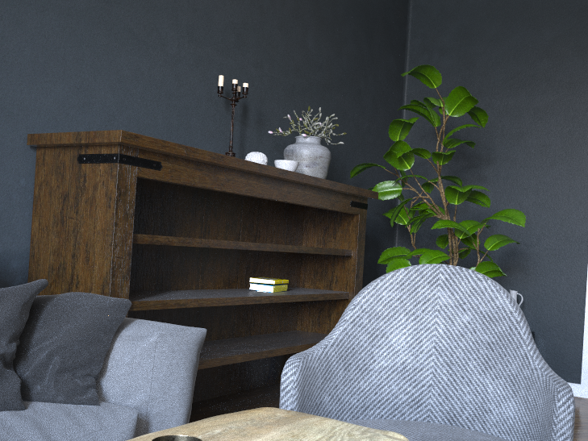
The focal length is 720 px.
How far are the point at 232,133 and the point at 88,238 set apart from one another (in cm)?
112

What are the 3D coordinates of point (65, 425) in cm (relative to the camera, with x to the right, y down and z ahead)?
(-52, 47, 163)

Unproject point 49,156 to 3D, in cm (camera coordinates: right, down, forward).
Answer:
(-85, -22, 252)

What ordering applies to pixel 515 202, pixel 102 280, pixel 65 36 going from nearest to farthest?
pixel 102 280, pixel 65 36, pixel 515 202

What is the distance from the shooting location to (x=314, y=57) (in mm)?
4208

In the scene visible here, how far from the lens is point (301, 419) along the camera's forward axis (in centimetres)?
116

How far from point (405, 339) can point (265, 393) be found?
6.20ft

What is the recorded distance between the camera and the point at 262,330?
3.75 m

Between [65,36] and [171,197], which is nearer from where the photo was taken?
[65,36]

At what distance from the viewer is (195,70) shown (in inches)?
130

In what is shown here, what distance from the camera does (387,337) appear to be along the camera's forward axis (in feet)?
6.04

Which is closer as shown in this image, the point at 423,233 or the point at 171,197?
the point at 171,197

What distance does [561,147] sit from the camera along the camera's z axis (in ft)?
15.4

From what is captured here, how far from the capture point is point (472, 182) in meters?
5.00

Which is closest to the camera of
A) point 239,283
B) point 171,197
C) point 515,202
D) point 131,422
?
point 131,422

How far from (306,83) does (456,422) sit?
2707 millimetres

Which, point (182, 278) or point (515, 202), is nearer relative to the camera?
point (182, 278)

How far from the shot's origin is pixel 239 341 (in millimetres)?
3423

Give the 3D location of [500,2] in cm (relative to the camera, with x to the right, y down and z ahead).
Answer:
(144, -151, 499)

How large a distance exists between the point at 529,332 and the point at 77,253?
149cm

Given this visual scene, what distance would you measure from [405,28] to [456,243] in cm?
211

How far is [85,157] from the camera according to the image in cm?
242

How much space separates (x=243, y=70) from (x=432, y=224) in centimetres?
211
